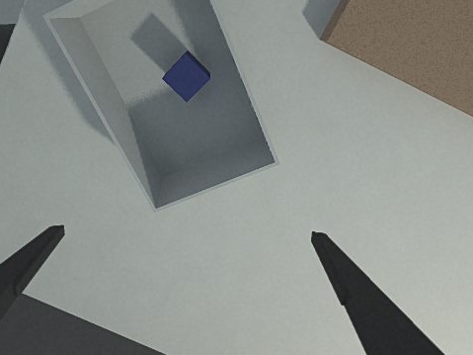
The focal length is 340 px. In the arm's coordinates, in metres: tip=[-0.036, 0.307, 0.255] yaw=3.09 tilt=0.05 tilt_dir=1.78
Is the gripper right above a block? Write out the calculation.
Block: at (187, 76)
Going straight down, the gripper lands at: (200, 92)
Offset right in the image ≈ -0.012 m
Offset up in the image ≈ 0.021 m
Image right, in the arm's axes = (cos(yaw), sin(yaw)) = (cos(3.09), sin(3.09)) = (-0.999, 0.052)
Image up, in the arm's axes = (-sin(yaw), cos(yaw)) = (-0.052, -0.999)
Move = offset right × image right + offset up × image up = -0.012 × (-0.999, 0.052) + 0.021 × (-0.052, -0.999) = (0.011, -0.022) m
Goal = tip + move = (-0.036, 0.307) + (0.011, -0.022) = (-0.025, 0.285) m
Distance to move = √(0.011² + (-0.022)²) = 0.025 m
Lined up (within 0.02 m)? 0.025 ≥ 0.02, so no
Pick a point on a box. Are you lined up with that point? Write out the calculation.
Box: at (437, 21)
Going straight down, the gripper lands at: (200, 92)
Offset right in the image ≈ 0.209 m
Offset up in the image ≈ 0.072 m
Image right, in the arm's axes = (cos(yaw), sin(yaw)) = (cos(3.09), sin(3.09)) = (-0.999, 0.052)
Image up, in the arm's axes = (-sin(yaw), cos(yaw)) = (-0.052, -0.999)
Move = offset right × image right + offset up × image up = 0.209 × (-0.999, 0.052) + 0.072 × (-0.052, -0.999) = (-0.213, -0.061) m
Goal = tip + move = (-0.036, 0.307) + (-0.213, -0.061) = (-0.249, 0.246) m
Distance to move = √((-0.213)² + (-0.061)²) = 0.222 m
Lined up (within 0.02 m)? 0.222 ≥ 0.02, so no
